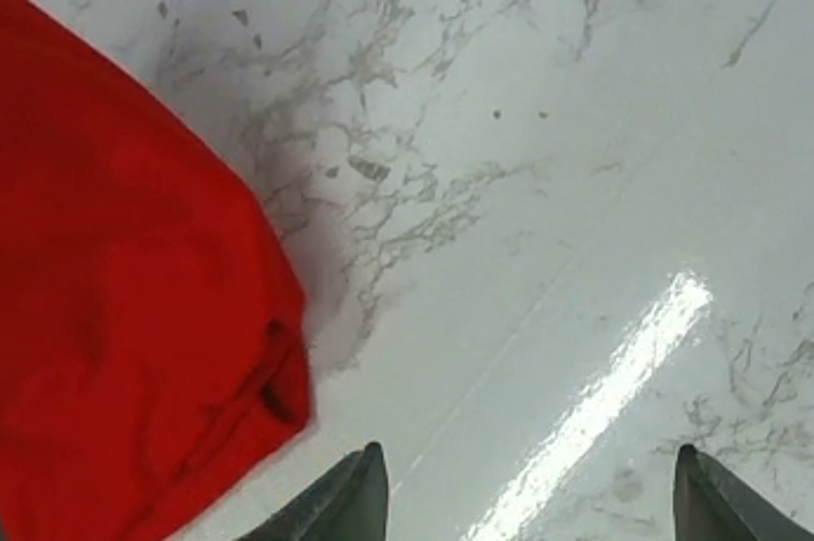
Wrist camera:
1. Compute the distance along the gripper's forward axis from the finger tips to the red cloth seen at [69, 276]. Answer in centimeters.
Approx. 21.3 centimeters.
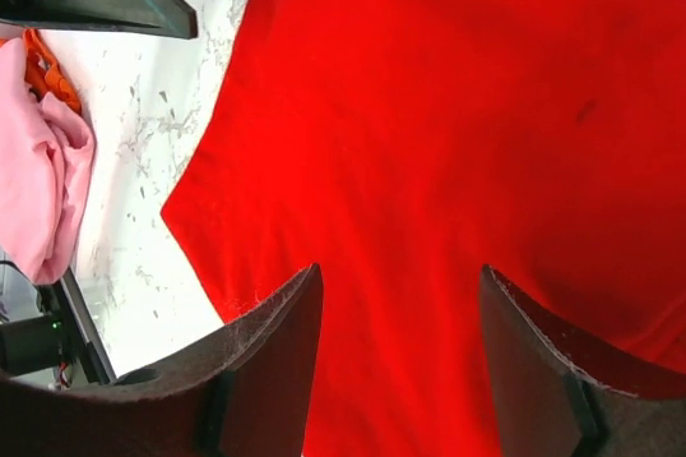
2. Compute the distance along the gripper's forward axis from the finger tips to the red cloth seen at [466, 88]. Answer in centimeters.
Approx. 6.0 centimeters.
